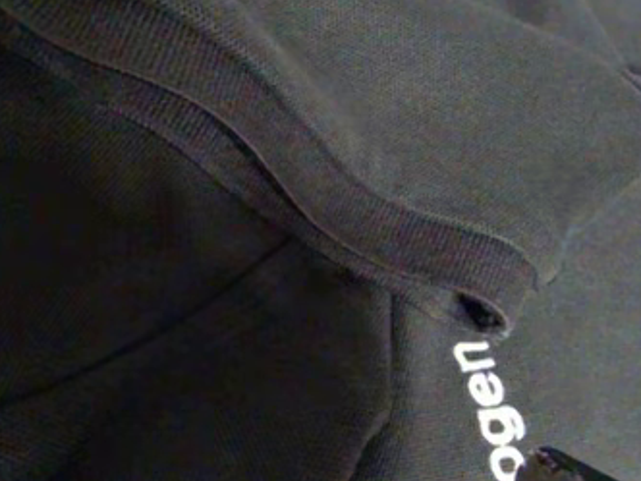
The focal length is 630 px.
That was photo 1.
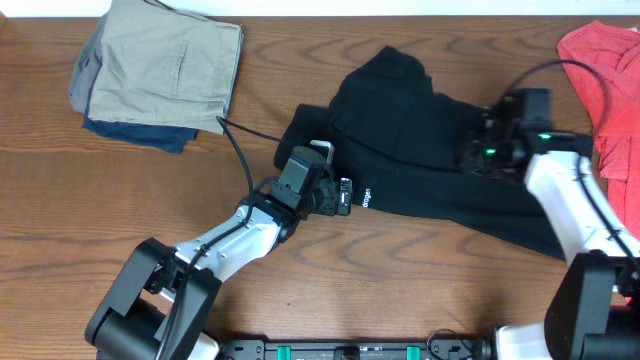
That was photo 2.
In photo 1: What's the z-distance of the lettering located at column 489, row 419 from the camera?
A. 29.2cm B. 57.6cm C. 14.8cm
C. 14.8cm
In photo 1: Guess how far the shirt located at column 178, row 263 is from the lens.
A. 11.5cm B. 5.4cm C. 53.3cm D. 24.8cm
A. 11.5cm
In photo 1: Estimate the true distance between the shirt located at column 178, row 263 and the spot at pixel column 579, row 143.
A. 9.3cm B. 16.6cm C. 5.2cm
A. 9.3cm
